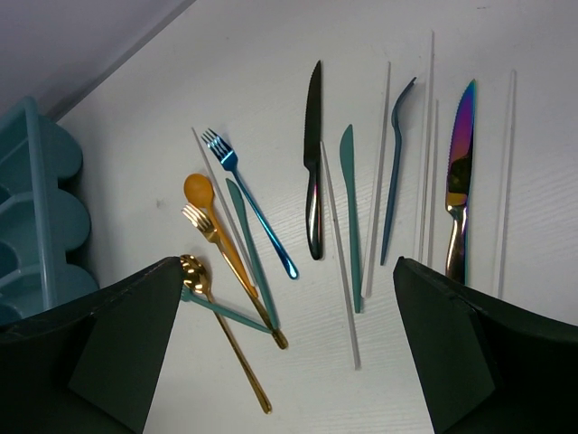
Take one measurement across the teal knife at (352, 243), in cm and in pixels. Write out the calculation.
Physical span ≈ 18.4 cm
Opposite edges: (345, 129), (357, 313)
Span in pixels = sqrt((357 - 345)^2 + (313 - 129)^2) = 184 px
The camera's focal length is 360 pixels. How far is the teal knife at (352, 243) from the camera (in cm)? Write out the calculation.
Distance from the camera = focal length * physical span / span in pixels = 360 * 18.4 / 184 = 36.0 cm
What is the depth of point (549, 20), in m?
0.286
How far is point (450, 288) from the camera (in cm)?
10.3
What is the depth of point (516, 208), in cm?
28.6
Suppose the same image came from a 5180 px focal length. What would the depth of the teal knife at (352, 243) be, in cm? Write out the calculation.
Distance from the camera = focal length * physical span / span in pixels = 5180 * 18.4 / 184 = 518.0 cm
